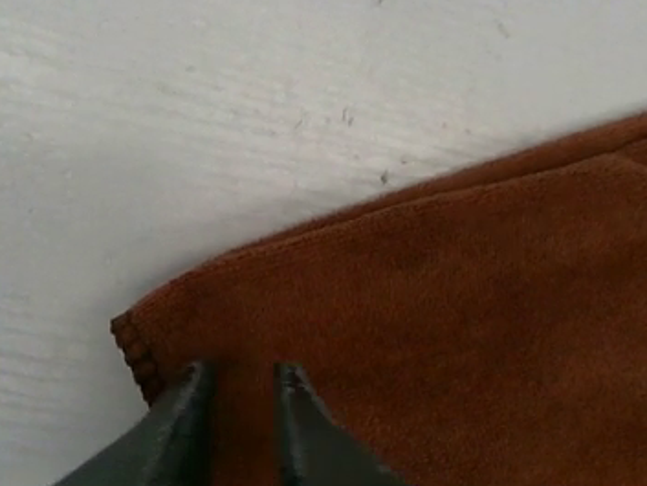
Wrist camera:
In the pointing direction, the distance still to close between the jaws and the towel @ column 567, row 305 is 0.031 m.
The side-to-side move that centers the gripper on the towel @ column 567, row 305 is 0.081 m to the right.
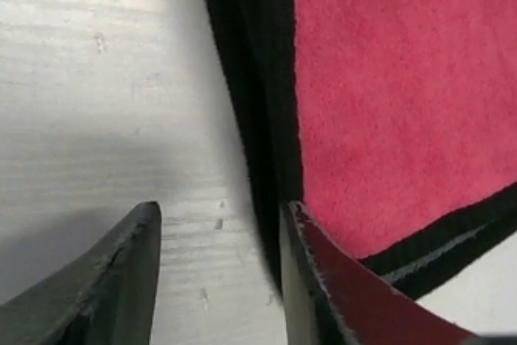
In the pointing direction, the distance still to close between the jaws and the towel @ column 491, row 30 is 0.094 m.
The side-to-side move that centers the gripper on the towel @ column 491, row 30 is 0.099 m to the right.
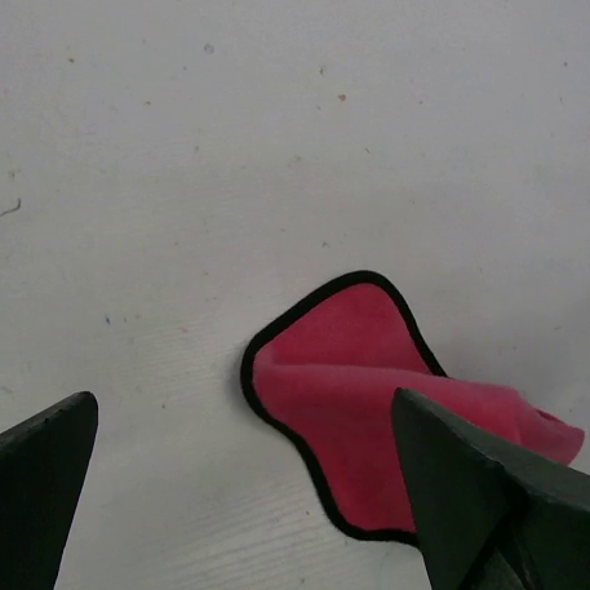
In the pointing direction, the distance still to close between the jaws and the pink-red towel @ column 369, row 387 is 0.085 m.
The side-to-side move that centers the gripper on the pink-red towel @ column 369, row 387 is 0.066 m to the right.
